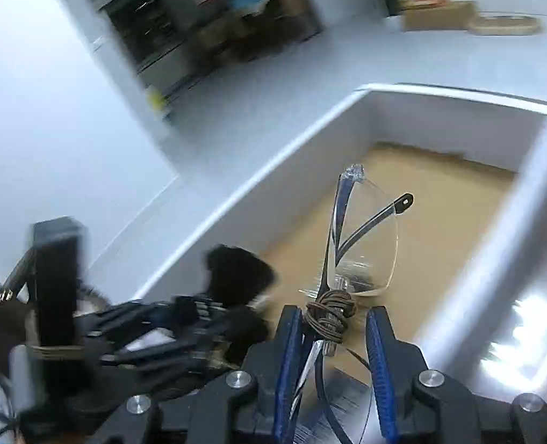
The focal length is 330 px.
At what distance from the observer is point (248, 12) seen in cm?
371.2

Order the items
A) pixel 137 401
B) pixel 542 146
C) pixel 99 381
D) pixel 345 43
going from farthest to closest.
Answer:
pixel 345 43 → pixel 542 146 → pixel 99 381 → pixel 137 401

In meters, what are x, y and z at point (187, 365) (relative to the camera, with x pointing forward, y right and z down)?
(0.170, -0.051, 0.079)

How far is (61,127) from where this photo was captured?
81.33 inches

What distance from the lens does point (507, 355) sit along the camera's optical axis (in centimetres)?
20.5

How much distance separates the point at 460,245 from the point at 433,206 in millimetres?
71

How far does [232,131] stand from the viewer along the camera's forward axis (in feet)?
8.81

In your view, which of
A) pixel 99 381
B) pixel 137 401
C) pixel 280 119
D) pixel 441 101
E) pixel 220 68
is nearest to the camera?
pixel 137 401

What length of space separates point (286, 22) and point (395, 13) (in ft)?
4.59

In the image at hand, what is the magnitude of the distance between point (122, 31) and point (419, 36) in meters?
3.65

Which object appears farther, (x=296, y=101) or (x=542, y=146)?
(x=296, y=101)

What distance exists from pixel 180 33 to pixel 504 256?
479.0cm

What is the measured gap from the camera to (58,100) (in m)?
1.99

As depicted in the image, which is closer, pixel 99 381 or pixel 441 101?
pixel 99 381

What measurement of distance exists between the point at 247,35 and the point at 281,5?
59.9cm

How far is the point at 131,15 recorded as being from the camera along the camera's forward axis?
3531mm

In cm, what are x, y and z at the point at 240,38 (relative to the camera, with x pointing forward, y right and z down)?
(392.8, -52.3, -241.8)

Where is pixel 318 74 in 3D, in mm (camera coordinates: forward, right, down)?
(2719, 364, -1312)

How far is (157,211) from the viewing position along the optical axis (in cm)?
236.1

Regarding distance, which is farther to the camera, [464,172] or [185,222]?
[185,222]

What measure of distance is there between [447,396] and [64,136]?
2710 mm

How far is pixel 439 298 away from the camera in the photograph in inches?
11.32

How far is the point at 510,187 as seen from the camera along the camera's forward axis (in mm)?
325
